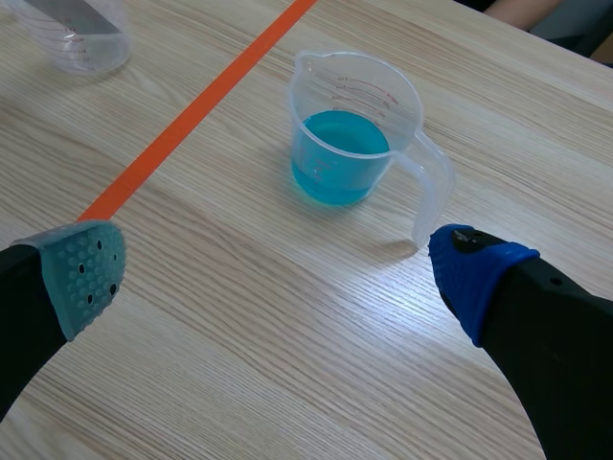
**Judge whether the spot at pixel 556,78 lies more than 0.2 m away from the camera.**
Yes

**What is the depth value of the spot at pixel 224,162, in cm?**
Approx. 32.2 cm

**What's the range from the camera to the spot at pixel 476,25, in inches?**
Approx. 17.4 in

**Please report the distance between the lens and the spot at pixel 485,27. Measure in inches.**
Approx. 17.4 in

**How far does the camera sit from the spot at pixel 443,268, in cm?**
Approx. 10.7 cm

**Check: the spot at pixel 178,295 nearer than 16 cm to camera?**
No

